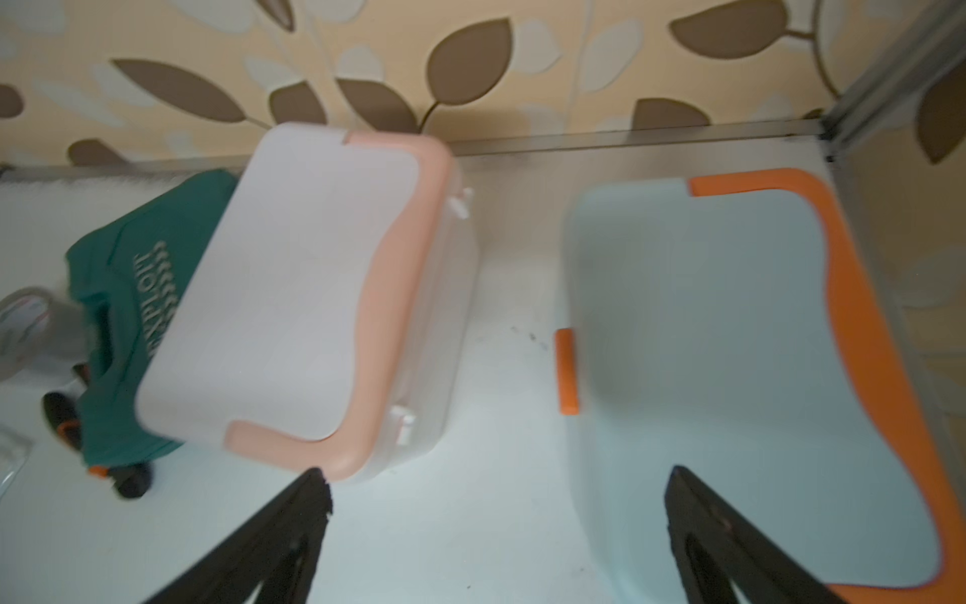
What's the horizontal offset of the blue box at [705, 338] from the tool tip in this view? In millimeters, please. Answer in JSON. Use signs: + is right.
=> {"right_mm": 111}
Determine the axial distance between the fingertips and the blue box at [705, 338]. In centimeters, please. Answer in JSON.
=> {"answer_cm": 8.8}
